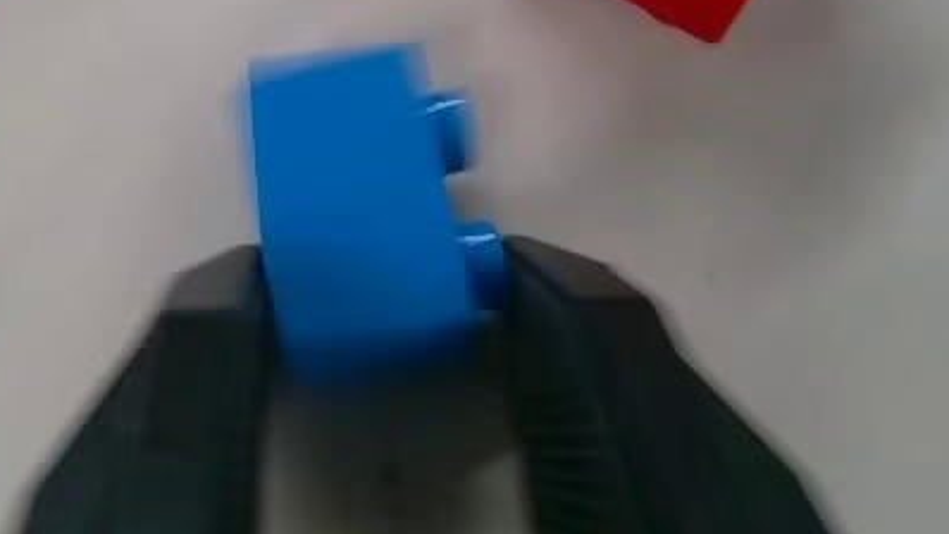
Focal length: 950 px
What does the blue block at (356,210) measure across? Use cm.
1.9 centimetres

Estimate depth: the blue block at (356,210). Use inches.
3.7 inches

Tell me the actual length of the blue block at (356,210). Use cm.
3.4 centimetres

